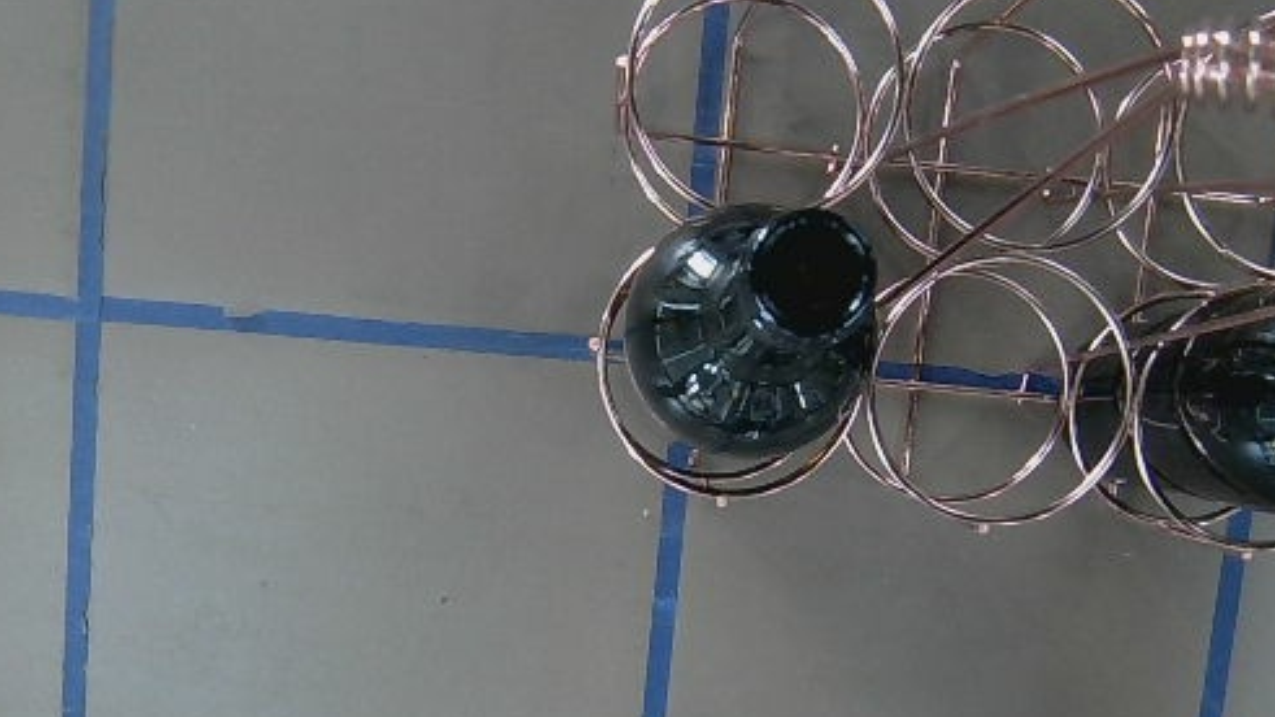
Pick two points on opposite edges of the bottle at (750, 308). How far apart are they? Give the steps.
True size: about 6.9 cm
Edges: (745, 453), (754, 204)
Apparent size = sqrt((754 - 745)^2 + (453 - 204)^2) = 249 px
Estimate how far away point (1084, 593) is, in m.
0.51
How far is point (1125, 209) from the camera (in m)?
0.45
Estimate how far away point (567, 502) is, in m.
0.50
